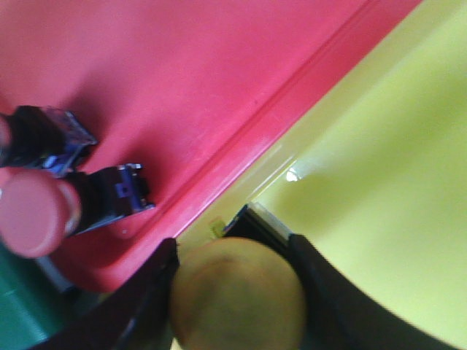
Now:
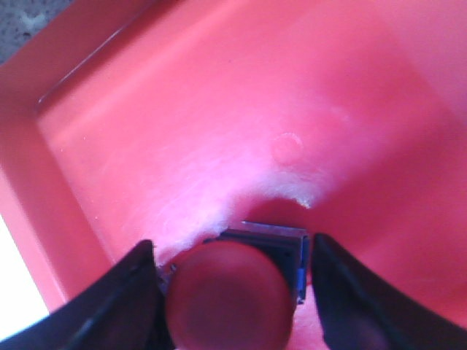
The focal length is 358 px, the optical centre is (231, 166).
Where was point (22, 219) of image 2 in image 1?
out of view
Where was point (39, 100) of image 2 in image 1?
out of view
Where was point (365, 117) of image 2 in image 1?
out of view
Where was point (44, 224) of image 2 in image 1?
out of view
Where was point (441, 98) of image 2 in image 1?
out of view
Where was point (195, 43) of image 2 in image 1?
out of view
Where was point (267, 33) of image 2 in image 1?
out of view
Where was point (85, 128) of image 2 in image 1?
out of view
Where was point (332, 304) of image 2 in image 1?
on the gripper
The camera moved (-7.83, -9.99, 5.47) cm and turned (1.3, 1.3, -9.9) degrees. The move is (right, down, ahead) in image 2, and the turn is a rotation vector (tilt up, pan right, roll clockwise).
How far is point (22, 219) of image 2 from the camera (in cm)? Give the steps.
In image 1: out of view, so can't triangulate
Depth ≈ 18.0 cm
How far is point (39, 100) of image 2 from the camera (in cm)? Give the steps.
In image 1: out of view, so can't triangulate
Depth ≈ 20.2 cm
